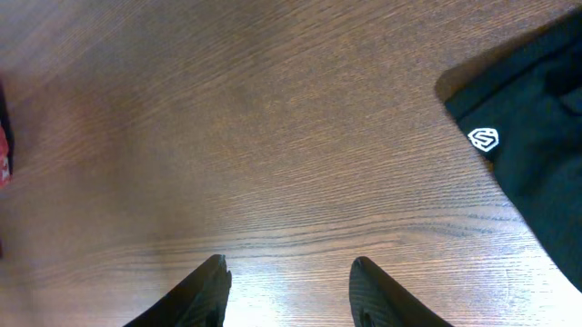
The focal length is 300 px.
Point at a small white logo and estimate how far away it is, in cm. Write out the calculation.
Position in the image: (484, 136)
Edges: (473, 145), (495, 131)
Apparent size = sqrt((495 - 473)**2 + (145 - 131)**2) = 26 px
Real size ~ 1.6 cm
Distance from the camera = focal length * real size / apparent size = 300 * 1.6 / 26 = 18.5 cm
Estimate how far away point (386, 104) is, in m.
0.220
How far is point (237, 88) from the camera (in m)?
0.267
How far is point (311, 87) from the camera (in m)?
0.240
